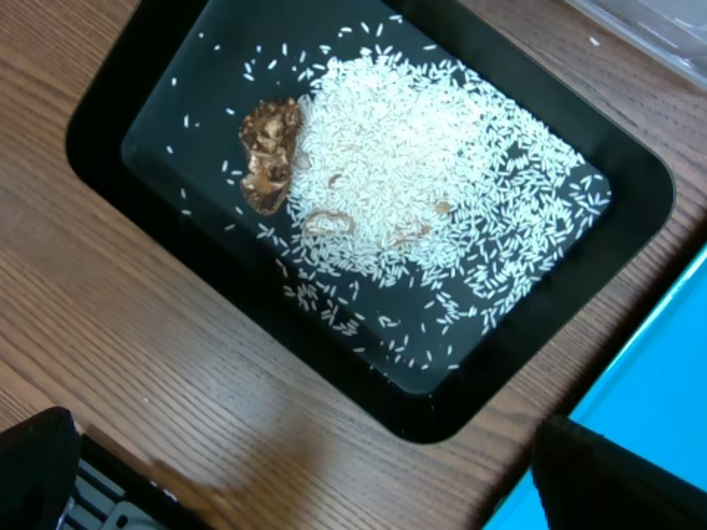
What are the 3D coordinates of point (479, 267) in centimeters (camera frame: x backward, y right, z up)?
(-27.9, 7.1, -0.1)

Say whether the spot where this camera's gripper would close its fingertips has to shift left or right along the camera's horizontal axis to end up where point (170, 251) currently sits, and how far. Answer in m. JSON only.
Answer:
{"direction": "left", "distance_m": 0.091}

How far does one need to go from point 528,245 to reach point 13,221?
329 millimetres

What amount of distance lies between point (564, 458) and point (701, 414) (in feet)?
0.83

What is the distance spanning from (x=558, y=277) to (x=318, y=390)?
0.514 feet

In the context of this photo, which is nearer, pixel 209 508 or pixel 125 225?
pixel 125 225

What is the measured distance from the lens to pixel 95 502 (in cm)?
31.9

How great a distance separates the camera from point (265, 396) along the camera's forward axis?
1.018 feet

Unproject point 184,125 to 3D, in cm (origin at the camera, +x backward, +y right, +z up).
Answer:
(-27.9, -10.2, 8.4)

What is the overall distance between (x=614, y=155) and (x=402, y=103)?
0.355 ft

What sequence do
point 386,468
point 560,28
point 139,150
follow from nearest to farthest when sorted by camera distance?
point 560,28 < point 139,150 < point 386,468

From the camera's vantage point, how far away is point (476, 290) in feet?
0.93

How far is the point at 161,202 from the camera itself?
28.7 cm

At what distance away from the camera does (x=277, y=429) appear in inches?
12.37

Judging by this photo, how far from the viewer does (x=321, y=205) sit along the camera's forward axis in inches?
10.96

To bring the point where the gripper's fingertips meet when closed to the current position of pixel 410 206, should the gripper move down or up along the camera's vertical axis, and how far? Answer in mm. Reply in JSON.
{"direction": "up", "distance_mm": 67}

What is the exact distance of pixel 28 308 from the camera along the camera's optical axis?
0.32 m

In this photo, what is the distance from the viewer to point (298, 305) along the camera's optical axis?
0.960ft

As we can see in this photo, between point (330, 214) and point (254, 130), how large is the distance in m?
0.06

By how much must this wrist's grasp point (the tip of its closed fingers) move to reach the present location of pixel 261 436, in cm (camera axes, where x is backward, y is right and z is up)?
(-22.1, -5.2, -8.1)

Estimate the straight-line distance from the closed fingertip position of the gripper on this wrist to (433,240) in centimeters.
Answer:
19.7

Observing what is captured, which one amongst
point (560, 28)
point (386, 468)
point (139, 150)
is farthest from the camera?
point (386, 468)

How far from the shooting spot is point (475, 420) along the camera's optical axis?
0.30 m

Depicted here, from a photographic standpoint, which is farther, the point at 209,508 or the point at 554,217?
the point at 209,508

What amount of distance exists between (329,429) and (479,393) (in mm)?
103

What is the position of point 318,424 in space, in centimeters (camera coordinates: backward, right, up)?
(-31.0, -2.3, -10.4)

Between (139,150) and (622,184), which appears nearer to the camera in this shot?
(622,184)
